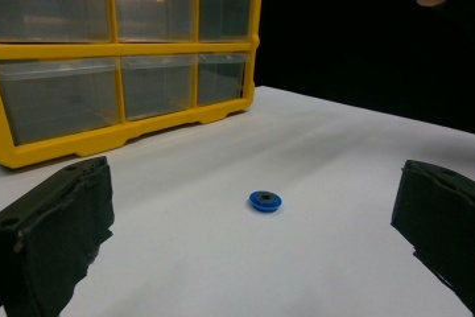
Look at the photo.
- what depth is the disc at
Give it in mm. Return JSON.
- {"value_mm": 260}
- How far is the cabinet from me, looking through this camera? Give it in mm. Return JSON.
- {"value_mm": 282}
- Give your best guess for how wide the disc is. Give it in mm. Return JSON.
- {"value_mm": 29}
